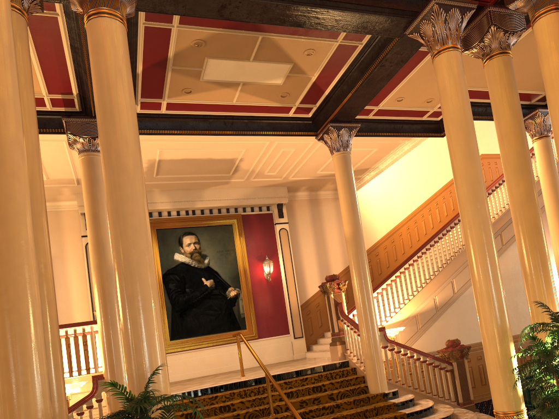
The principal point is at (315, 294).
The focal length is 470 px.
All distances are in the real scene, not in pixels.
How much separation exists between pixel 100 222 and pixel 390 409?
18.1ft

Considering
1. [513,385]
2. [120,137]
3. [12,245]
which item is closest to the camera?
[12,245]

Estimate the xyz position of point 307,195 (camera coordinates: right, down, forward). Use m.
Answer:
(-0.32, -2.92, 14.09)

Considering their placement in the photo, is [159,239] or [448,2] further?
[159,239]

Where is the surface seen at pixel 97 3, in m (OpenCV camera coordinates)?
(-2.03, -2.65, 4.31)

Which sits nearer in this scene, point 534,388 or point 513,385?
point 513,385

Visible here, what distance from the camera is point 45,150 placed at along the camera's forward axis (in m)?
8.82

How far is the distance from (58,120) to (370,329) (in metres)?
6.15

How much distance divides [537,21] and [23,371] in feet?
20.4

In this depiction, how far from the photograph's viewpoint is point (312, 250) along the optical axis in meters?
13.9

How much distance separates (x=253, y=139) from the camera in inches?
386

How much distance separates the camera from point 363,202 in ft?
48.5

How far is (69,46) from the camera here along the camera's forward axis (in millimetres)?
5911

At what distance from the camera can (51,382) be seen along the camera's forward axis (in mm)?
3819

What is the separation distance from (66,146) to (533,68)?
8.54 m

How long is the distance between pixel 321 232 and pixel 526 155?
8.46 m

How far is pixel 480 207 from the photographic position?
566 cm

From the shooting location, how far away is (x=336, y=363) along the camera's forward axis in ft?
30.7

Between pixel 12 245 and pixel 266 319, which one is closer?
pixel 12 245

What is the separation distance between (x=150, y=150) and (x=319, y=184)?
5266 millimetres

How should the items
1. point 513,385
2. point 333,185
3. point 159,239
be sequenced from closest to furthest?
point 513,385
point 159,239
point 333,185

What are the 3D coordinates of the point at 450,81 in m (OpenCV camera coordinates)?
(1.59, -2.60, 5.81)

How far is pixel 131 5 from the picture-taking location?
4.61m
